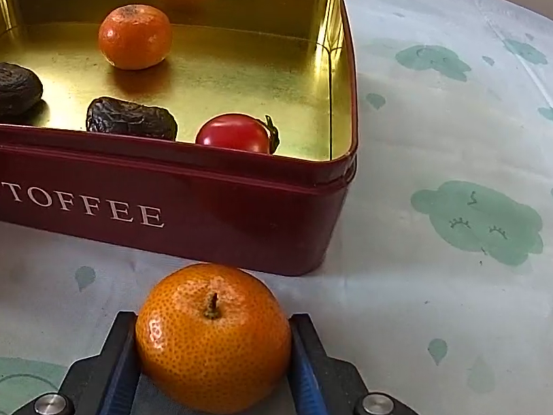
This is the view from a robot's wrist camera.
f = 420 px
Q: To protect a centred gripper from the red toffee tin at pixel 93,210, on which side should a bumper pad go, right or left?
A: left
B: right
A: A: left
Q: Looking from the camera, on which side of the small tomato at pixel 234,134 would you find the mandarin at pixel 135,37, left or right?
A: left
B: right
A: A: left
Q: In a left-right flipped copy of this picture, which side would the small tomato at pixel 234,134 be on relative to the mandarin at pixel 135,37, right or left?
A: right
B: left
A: B: left
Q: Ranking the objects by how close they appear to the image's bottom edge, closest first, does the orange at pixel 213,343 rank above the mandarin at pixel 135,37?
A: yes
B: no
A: A: yes
